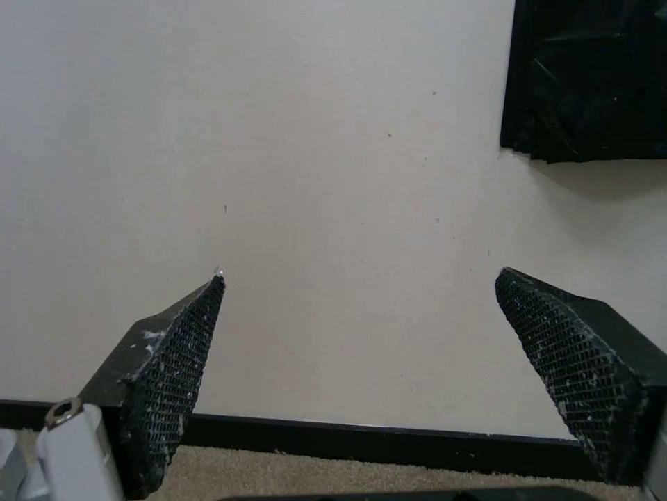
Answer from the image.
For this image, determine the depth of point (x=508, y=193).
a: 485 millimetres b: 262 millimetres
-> a: 485 millimetres
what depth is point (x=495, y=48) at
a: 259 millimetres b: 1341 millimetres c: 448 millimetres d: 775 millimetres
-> c: 448 millimetres
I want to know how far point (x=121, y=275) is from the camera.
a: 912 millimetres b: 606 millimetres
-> b: 606 millimetres
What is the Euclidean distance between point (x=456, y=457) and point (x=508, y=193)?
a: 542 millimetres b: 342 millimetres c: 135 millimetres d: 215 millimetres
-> b: 342 millimetres
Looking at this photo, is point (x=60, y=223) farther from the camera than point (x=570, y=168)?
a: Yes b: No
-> a: Yes
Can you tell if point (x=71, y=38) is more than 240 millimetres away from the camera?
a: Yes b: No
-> a: Yes
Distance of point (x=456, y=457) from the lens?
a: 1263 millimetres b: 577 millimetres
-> b: 577 millimetres
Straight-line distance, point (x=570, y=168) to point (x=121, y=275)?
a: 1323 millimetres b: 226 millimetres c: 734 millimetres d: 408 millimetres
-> c: 734 millimetres
